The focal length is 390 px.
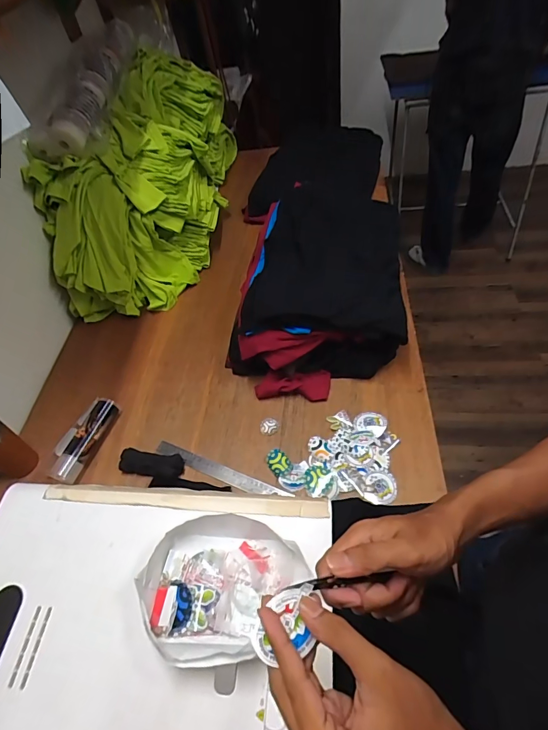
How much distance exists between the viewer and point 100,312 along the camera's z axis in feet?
3.506

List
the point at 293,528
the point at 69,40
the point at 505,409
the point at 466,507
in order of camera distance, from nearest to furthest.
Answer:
the point at 466,507
the point at 293,528
the point at 69,40
the point at 505,409

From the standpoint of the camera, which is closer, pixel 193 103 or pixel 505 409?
pixel 193 103

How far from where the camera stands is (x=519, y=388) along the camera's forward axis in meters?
1.696

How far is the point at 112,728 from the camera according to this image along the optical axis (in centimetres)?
43.3

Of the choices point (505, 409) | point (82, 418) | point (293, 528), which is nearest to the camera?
point (293, 528)

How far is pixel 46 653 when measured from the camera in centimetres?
48.3

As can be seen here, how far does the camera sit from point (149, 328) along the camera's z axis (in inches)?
41.00

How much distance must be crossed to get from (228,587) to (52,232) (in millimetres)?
932

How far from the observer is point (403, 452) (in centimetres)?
75.5

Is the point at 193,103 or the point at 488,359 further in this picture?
the point at 488,359

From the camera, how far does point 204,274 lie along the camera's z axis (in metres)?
1.137

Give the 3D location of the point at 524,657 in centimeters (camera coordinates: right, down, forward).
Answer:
(23.1, 27.0, 36.4)

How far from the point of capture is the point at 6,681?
470 millimetres

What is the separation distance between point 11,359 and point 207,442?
55.2 centimetres

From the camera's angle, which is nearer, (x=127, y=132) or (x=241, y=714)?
(x=241, y=714)

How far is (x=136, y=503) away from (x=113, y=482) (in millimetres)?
248

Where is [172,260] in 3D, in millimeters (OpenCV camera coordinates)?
(-282, -292, 1098)

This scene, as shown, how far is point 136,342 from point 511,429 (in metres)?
1.460

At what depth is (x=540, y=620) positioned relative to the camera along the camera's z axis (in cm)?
35.2

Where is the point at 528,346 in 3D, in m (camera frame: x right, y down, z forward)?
(1.169, -0.083, 1.818)

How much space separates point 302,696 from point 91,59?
139.2 centimetres

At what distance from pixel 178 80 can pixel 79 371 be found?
898 millimetres
